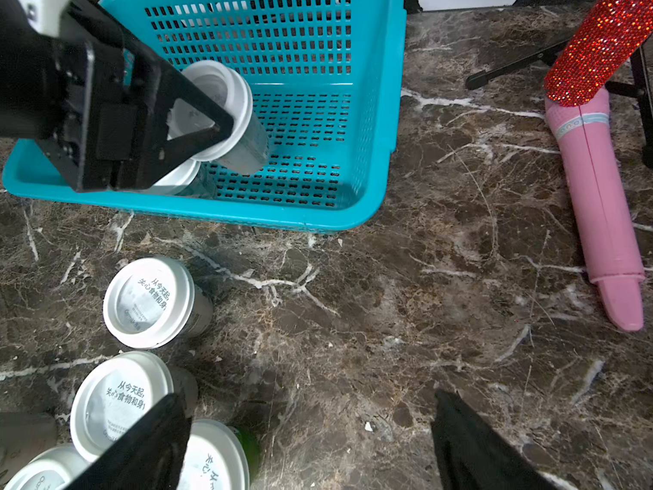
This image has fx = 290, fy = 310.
If the cup and the pink tube were accidentally swapped, on which side of the cup would the pink tube then be, right or left?
(A) right (B) left
B
Annotating this image, I draw a line starting at the pink tube and ending at the gripper. Does it head right or left?
(A) left (B) right
A
If a hand at the photo's centre retreats from the cup, does it go right or left?
(A) left (B) right
B
